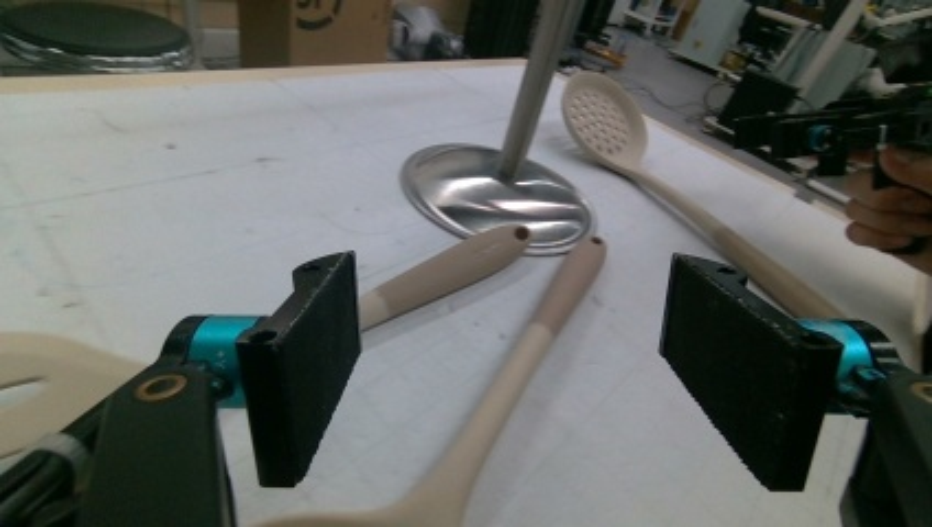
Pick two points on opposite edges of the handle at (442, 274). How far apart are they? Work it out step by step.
Physical size ≈ 2.0 cm
Opposite edges: (434, 257), (451, 291)
Apparent size = sqrt((451 - 434)^2 + (291 - 257)^2) = 38 px
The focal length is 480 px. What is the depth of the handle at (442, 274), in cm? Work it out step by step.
Distance from the camera = focal length * physical size / apparent size = 480 * 2.0 / 38 = 25.3 cm
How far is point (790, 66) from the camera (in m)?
2.862
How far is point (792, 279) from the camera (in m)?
0.320
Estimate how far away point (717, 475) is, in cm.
20.5
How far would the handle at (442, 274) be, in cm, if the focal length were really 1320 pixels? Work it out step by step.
Distance from the camera = focal length * physical size / apparent size = 1320 * 2.0 / 38 = 69.5 cm
